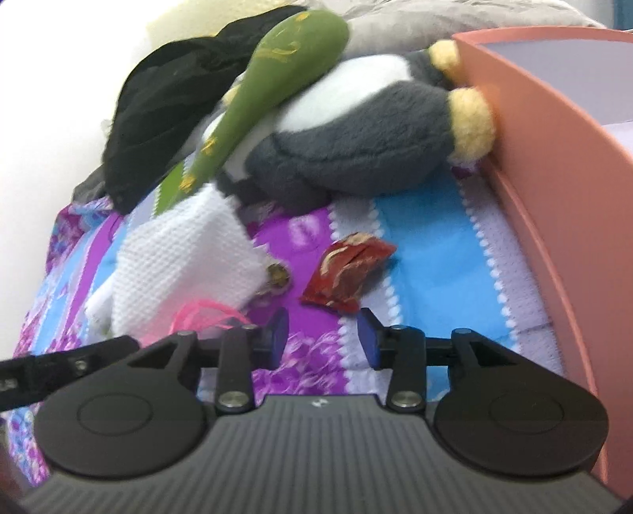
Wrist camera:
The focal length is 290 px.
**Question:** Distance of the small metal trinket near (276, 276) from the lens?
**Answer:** Approx. 231 mm.

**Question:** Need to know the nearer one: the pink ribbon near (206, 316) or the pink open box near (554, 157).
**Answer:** The pink open box.

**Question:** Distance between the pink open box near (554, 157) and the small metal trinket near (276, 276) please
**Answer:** Approx. 206 mm.

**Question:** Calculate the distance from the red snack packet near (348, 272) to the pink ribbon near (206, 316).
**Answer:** Approx. 100 mm.

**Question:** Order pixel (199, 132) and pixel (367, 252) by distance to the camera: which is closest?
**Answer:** Pixel (367, 252).

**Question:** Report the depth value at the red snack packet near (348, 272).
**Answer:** Approx. 205 mm.

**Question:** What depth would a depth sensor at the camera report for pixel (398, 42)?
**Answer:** Approx. 384 mm.

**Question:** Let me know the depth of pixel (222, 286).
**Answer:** Approx. 181 mm.

